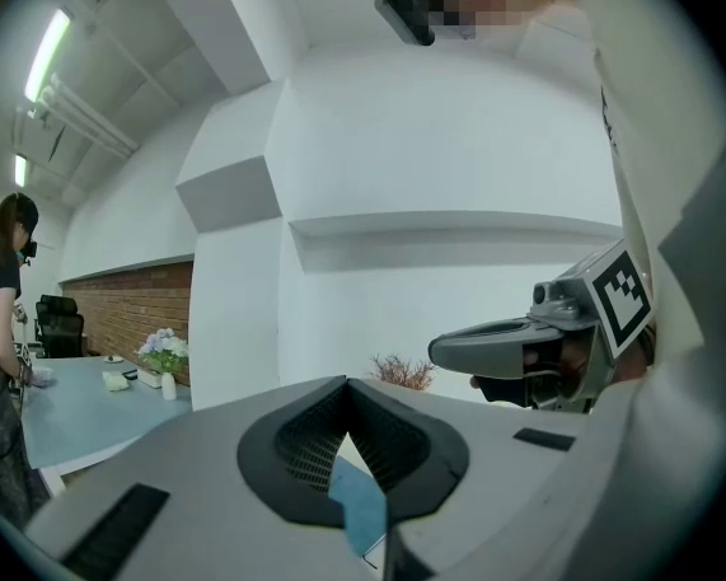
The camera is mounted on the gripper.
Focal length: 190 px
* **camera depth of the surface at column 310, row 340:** 70 cm
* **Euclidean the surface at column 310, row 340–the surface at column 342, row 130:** 84 cm
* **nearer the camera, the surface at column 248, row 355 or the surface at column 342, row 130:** the surface at column 248, row 355
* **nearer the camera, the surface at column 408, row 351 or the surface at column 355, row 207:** the surface at column 355, row 207
